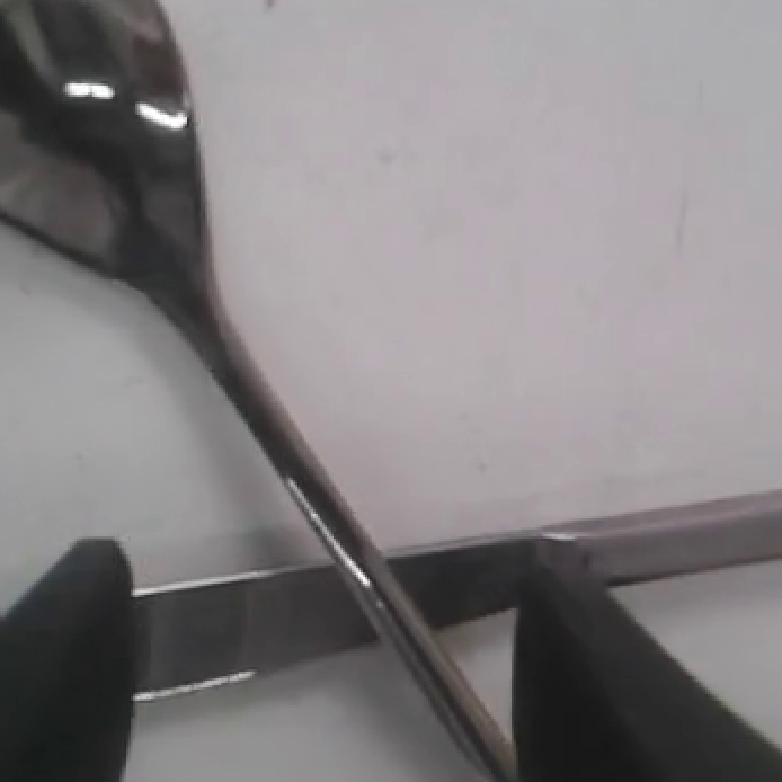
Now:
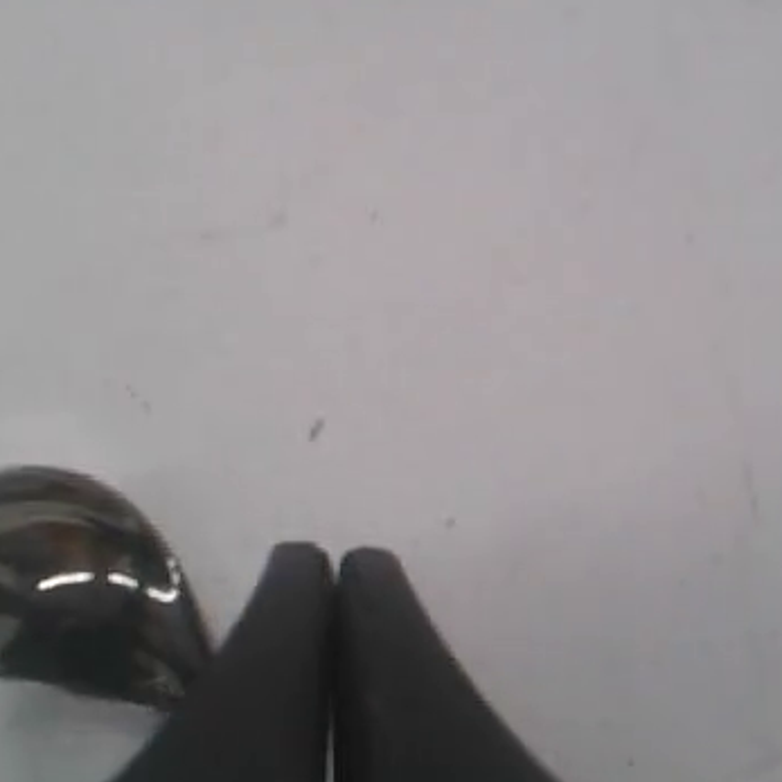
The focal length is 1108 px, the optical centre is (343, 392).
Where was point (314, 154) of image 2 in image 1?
out of view
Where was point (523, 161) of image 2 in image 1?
out of view
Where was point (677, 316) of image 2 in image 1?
[650, 14]
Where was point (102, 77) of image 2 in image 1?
out of view
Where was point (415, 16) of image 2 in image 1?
out of view
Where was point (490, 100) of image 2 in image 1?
out of view
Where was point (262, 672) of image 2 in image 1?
on the gripper
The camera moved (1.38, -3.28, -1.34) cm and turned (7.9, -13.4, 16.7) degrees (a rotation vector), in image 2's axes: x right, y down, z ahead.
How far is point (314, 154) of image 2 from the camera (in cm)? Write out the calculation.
Same point in image 1: out of view, so can't triangulate
Depth by eye ≈ 14.3 cm
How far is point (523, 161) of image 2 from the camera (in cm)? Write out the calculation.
Same point in image 1: out of view, so can't triangulate
Depth by eye ≈ 14.6 cm
